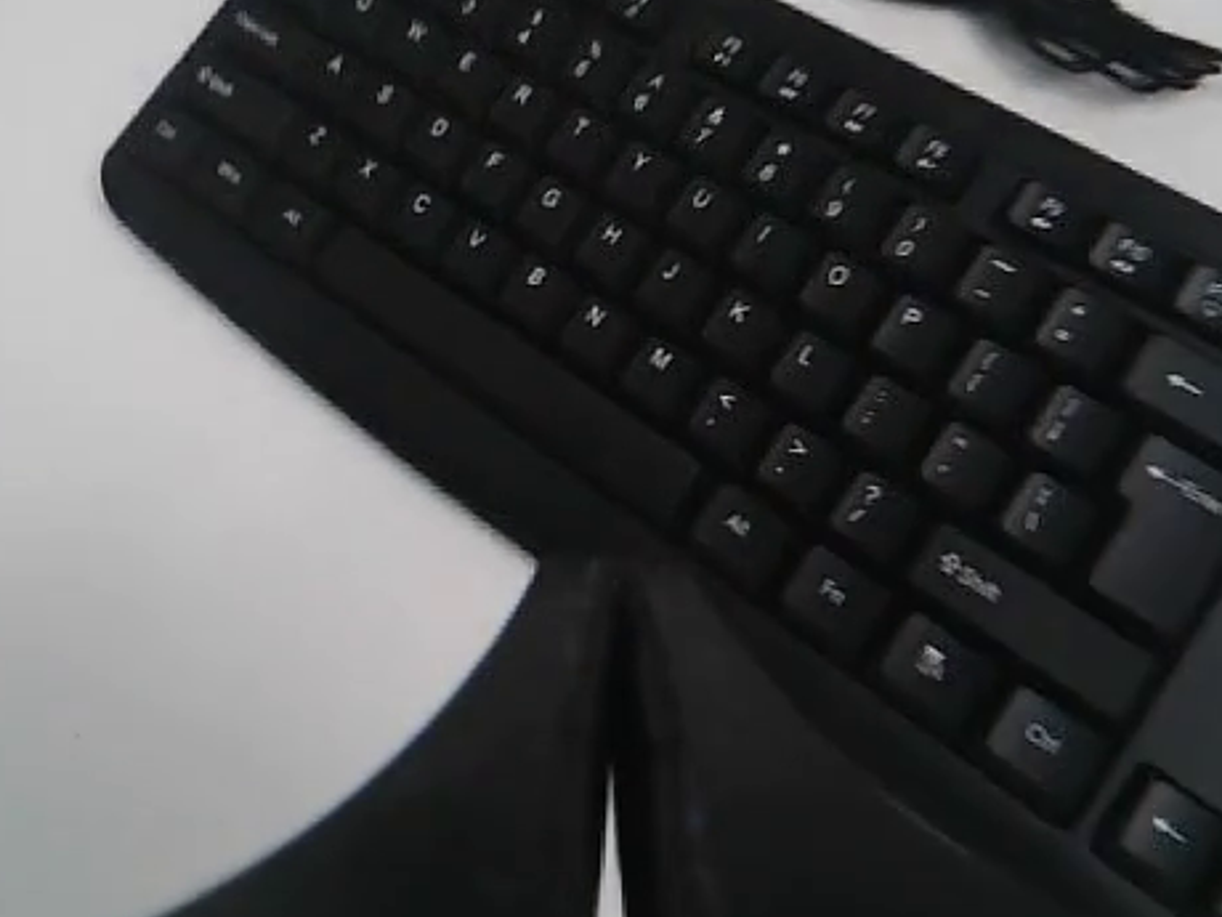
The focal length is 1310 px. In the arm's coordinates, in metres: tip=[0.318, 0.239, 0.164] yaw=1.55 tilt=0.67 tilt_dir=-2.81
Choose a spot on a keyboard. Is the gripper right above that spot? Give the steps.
Keyboard: at (1058, 471)
Where the gripper would land: (791, 712)
Offset right in the image ≈ 0.056 m
Offset up in the image ≈ 0.049 m
Image right, in the arm's axes = (cos(yaw), sin(yaw)) = (cos(1.55), sin(1.55)) = (0.021, 1.000)
Image up, in the arm's axes = (-sin(yaw), cos(yaw)) = (-1.000, 0.021)
Move = offset right × image right + offset up × image up = 0.056 × (0.021, 1.000) + 0.049 × (-1.000, 0.021) = (-0.048, 0.057) m
Target = tip + move = (0.318, 0.239) + (-0.048, 0.057) = (0.270, 0.296) m
Length of the move = √((-0.048)² + 0.057²) = 0.075 m
Lined up (within 0.02 m)? 0.075 ≥ 0.02, so no
